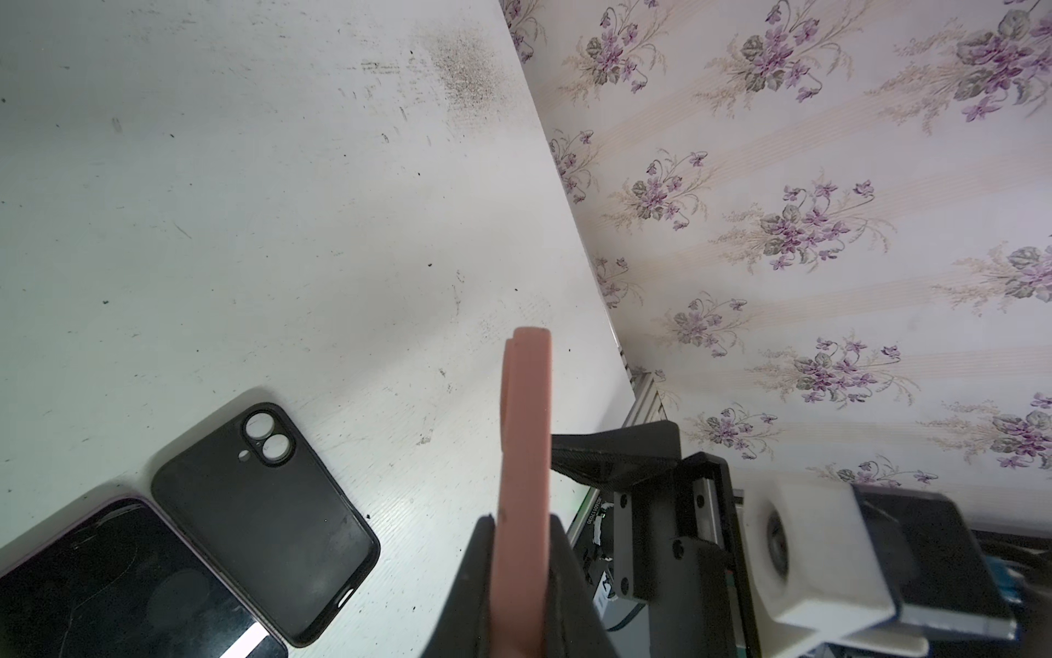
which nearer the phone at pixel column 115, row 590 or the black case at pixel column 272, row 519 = phone
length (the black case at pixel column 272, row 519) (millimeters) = 149
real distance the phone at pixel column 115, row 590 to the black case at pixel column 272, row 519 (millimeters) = 72
